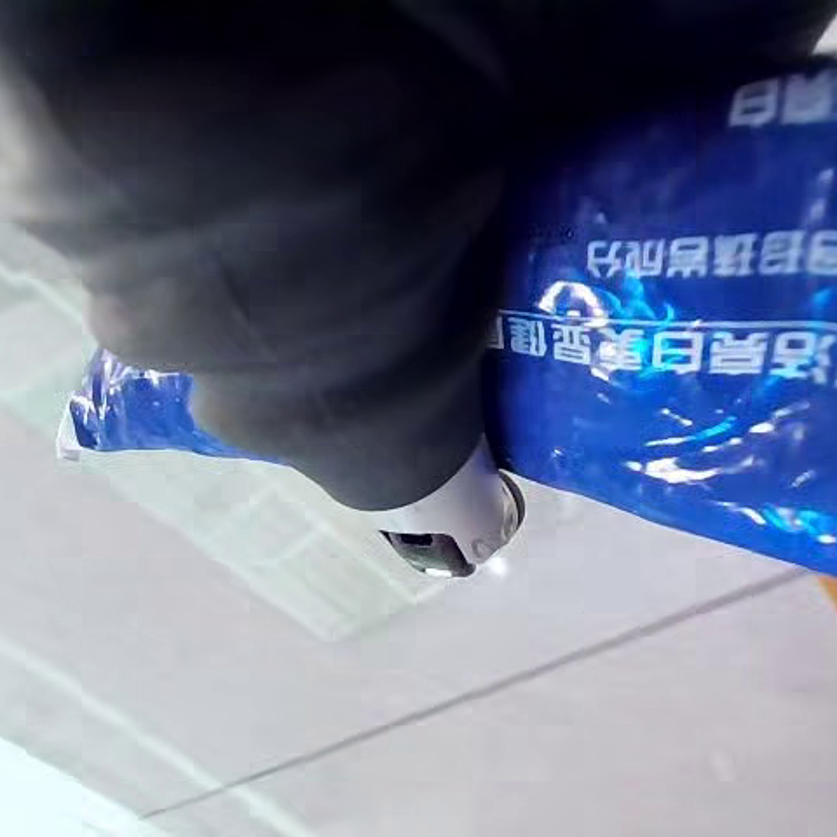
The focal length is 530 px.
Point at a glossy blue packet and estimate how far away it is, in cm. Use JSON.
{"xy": [761, 335], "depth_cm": 5.6}
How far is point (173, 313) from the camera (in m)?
0.057
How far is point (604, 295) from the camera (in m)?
0.064
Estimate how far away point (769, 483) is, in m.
0.062
